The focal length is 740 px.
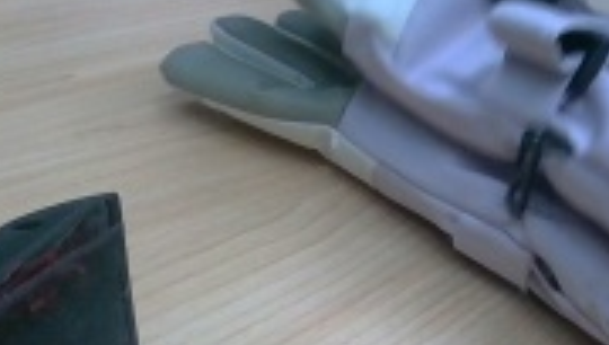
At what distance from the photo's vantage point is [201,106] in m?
0.32

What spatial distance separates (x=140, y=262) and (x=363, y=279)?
6.6 cm

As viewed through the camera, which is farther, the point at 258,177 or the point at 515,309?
the point at 258,177

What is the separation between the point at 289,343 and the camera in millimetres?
192

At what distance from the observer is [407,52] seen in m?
0.22

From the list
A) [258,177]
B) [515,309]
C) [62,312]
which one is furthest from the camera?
[258,177]

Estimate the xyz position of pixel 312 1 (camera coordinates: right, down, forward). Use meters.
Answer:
(0.004, -0.056, 0.244)

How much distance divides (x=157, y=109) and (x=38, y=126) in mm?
45

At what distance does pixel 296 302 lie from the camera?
20.7 centimetres

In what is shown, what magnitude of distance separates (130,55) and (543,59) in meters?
0.24

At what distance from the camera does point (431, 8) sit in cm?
22.3

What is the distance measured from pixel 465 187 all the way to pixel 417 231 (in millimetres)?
28

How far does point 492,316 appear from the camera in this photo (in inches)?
7.86

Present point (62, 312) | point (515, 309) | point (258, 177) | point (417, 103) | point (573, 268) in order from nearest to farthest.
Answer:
point (62, 312) → point (573, 268) → point (515, 309) → point (417, 103) → point (258, 177)

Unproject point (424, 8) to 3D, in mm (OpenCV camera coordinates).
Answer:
(37, -50, 223)

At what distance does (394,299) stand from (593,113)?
0.249ft

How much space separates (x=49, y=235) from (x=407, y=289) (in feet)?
0.48

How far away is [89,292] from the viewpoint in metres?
0.08

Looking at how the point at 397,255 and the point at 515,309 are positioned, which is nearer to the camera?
the point at 515,309

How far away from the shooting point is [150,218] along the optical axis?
0.25 meters

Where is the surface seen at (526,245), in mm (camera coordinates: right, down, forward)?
(61, 20, 196)

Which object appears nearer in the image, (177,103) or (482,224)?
(482,224)

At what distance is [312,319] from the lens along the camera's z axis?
0.657 ft
